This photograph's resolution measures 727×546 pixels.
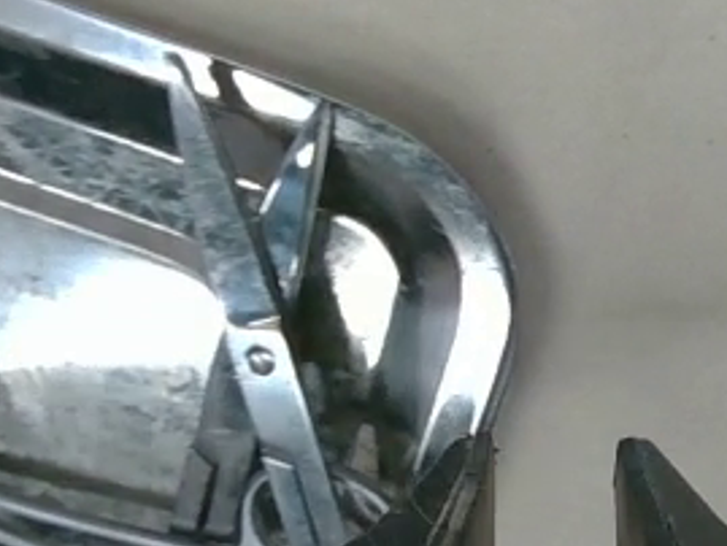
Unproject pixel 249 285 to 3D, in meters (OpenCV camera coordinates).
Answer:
(-0.017, 0.002, 0.175)

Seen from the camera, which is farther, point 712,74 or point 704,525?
point 712,74

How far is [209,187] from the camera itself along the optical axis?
0.172 m

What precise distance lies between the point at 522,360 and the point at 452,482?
5.5 centimetres

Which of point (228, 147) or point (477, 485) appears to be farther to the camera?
point (228, 147)

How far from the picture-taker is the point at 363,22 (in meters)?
0.162

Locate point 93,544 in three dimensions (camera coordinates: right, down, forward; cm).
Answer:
(-4.9, 5.0, 20.6)

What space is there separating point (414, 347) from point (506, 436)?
2.3cm

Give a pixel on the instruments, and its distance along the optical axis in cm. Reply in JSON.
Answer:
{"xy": [247, 360], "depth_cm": 18.1}

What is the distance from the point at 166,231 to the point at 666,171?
3.16 inches

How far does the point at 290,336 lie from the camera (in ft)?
0.580

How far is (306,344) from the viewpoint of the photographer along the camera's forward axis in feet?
0.584

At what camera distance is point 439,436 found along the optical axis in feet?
0.583

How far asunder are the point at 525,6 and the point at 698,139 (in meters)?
0.032

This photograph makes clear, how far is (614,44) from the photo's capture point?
0.154 m

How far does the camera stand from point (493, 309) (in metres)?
0.168

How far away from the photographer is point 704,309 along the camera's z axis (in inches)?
6.46

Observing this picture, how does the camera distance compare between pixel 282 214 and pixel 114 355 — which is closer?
pixel 282 214
